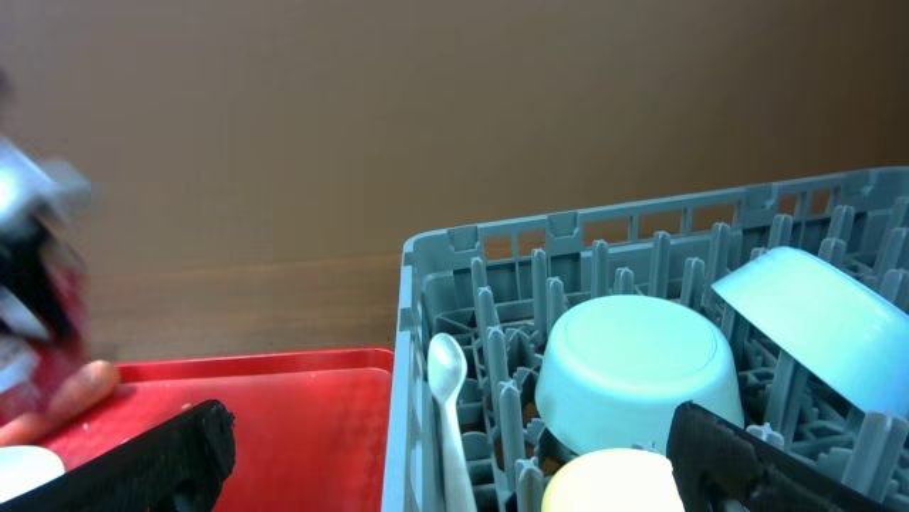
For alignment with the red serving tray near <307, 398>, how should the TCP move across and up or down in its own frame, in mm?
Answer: You'd move 124 millimetres left and 205 millimetres down.
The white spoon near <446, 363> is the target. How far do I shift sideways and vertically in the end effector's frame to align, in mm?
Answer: You'd move 4 millimetres left and 134 millimetres down.
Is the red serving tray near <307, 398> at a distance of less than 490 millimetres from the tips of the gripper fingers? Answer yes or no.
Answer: Yes.
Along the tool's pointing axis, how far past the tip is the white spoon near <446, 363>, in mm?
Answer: Close to 192 millimetres.
